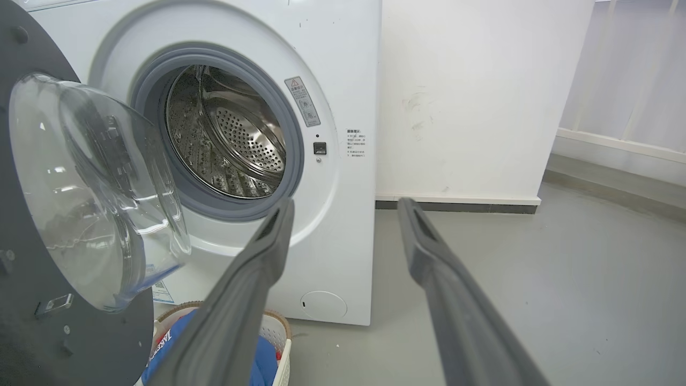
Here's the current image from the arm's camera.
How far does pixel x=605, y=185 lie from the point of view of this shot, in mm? 1183
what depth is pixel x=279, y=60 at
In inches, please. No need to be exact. 16
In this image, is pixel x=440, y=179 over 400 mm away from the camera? Yes.
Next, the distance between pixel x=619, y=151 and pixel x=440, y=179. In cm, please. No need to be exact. 97
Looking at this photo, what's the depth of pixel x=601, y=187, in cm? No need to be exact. 118
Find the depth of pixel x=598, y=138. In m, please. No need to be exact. 1.27
